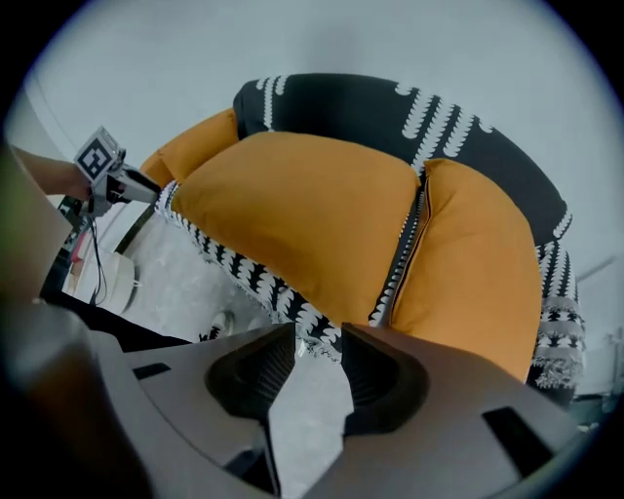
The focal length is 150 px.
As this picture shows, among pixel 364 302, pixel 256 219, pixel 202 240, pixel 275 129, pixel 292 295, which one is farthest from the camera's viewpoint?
pixel 275 129

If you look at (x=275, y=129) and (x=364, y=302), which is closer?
(x=364, y=302)

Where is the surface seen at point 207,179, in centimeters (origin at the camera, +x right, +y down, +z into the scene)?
(-22.1, -15.1, 25.2)

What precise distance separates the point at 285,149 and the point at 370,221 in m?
0.24

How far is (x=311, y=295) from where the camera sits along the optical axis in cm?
17.7

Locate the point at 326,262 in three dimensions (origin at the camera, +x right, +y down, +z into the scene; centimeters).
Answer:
(1.5, 1.2, 16.6)

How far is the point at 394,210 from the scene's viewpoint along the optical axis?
206 mm

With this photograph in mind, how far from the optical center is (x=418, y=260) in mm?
203

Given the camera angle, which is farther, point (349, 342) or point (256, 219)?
point (256, 219)

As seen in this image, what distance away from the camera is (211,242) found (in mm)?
341

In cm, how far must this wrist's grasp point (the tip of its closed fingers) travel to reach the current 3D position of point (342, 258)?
8.4

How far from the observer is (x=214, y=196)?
0.743 feet

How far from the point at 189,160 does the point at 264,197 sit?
563 millimetres

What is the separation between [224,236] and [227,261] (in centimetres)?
13.2

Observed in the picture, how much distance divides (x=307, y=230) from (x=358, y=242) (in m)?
0.06

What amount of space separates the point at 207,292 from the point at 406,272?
0.83 metres

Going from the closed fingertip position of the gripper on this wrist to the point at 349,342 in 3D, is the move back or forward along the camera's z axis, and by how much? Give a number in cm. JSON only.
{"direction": "back", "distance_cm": 2.2}

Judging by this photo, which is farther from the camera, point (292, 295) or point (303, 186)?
point (292, 295)

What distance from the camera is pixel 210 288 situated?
653 millimetres

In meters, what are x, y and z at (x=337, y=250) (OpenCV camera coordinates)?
(0.028, -0.001, 0.167)

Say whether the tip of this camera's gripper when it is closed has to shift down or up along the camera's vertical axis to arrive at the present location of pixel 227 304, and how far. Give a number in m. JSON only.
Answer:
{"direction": "down", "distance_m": 0.196}

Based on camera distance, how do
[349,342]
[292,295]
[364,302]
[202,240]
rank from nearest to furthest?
1. [349,342]
2. [364,302]
3. [292,295]
4. [202,240]

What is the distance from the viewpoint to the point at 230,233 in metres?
0.21

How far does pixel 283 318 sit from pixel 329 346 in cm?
10.3

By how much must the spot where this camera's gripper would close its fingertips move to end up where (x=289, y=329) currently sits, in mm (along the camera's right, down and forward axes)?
(-9, 1, -13)

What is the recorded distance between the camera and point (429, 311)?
14.9cm

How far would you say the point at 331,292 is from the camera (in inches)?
6.43
